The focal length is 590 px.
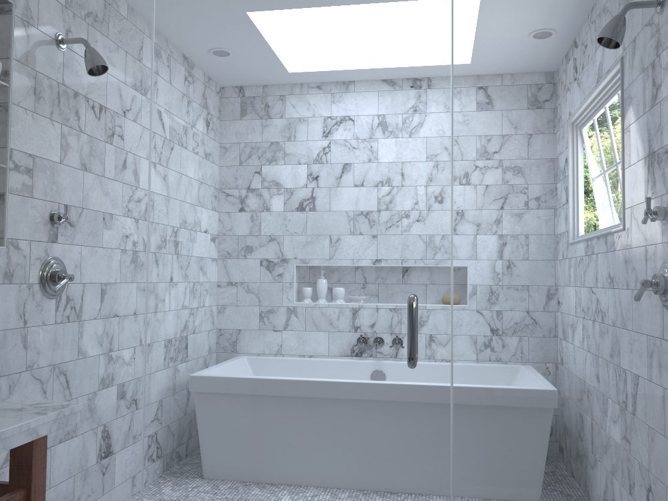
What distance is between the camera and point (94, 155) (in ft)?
16.9

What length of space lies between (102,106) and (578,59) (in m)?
4.63

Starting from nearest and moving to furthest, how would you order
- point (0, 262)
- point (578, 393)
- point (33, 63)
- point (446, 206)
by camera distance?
1. point (0, 262)
2. point (578, 393)
3. point (33, 63)
4. point (446, 206)

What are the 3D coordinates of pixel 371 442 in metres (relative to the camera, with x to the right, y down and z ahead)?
(0.28, 1.44, 4.39)

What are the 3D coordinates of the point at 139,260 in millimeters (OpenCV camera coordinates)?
(-1669, 88, 5059)

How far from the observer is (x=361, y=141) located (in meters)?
6.30

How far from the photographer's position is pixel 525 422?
4.49 meters

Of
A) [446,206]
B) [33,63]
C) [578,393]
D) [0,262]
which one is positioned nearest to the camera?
[0,262]

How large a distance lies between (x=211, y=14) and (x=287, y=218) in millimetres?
2189

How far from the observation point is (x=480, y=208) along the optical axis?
5.95 metres

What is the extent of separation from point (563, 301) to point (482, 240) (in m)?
0.96

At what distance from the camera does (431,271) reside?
5.80 metres

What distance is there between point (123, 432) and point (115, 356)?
58 cm

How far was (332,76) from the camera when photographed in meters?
6.51

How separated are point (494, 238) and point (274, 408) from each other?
9.05 feet

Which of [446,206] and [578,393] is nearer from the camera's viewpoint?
[578,393]

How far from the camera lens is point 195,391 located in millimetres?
4708

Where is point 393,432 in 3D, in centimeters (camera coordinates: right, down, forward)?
(45, 136, 442)

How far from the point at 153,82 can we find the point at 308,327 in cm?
287

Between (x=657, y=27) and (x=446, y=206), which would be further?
(x=446, y=206)

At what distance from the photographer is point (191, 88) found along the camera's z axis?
6.25 m

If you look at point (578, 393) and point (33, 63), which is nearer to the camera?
point (578, 393)

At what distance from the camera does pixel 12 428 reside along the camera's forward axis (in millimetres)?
1282
